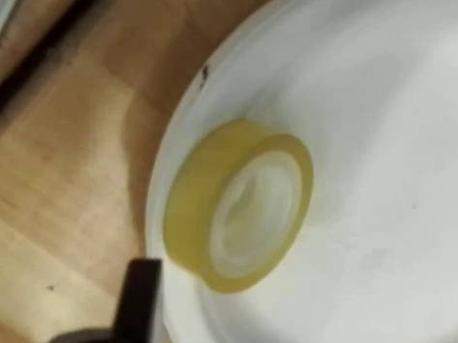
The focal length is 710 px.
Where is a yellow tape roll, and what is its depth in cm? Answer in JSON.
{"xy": [240, 192], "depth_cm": 18.8}
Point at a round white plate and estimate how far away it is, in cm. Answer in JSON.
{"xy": [426, 61], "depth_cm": 20.5}
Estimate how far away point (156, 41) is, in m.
0.196
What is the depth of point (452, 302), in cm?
24.1
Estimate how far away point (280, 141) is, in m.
0.189
